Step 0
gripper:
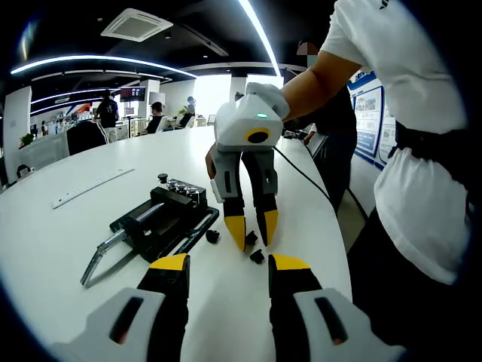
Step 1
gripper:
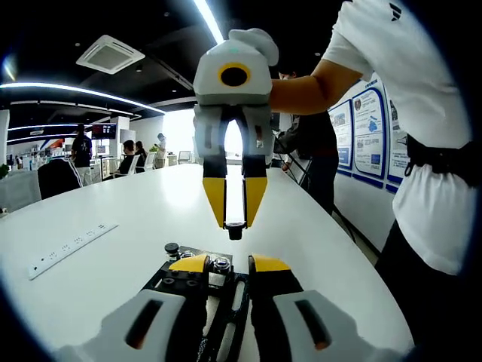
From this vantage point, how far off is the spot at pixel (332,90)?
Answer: 0.25 meters
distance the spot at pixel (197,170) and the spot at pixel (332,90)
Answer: 1.20 meters
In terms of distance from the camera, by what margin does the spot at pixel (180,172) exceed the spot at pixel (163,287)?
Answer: 1.03 meters
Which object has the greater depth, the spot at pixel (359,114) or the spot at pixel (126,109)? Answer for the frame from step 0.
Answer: the spot at pixel (126,109)
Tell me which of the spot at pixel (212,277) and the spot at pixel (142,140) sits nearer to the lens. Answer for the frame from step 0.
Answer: the spot at pixel (212,277)
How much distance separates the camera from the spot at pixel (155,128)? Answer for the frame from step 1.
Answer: 5.36 meters
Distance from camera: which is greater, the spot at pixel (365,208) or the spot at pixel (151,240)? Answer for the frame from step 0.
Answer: the spot at pixel (365,208)
